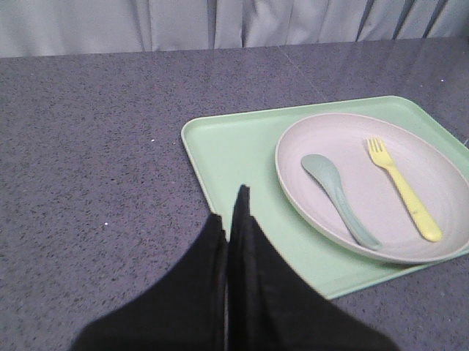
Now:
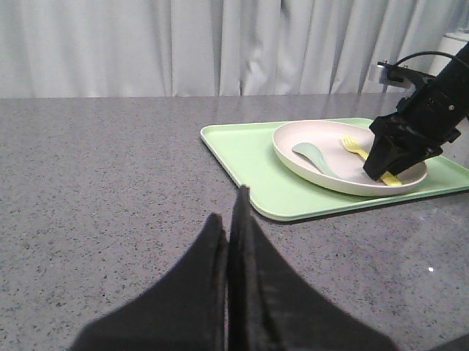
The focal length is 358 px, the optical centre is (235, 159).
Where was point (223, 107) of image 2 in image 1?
[217, 73]
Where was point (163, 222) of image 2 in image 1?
hidden
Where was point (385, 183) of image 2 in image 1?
[420, 233]
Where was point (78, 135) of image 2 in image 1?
[16, 136]
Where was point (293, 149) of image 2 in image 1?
[302, 164]
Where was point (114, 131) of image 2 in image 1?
[66, 126]
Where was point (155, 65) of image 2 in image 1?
[127, 10]
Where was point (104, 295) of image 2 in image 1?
out of view
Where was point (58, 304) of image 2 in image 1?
out of view
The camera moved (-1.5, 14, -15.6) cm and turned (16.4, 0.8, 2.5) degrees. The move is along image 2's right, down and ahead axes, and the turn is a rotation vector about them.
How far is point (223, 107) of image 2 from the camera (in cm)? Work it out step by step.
In image 1: (217, 73)
Lens distortion: small
Corrected for the turn = (217, 73) rotated by (-16.4, -0.8, -2.5) degrees = (211, 178)
Disparity in y = 178 - 107 = 71 px
Pixels from centre = 178 - 159 = 19 px
Depth = (focal length * move down - pixels from centre * move ahead) / disparity = (358 * 14 - 19 * (-15.6)) / 71 = (5012 - (-296.4)) / 71 = 5308.4 / 71 = 74.8 cm
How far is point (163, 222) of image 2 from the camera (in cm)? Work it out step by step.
In image 1: hidden, so can't triangulate
Depth by eye ≈ 38.8 cm
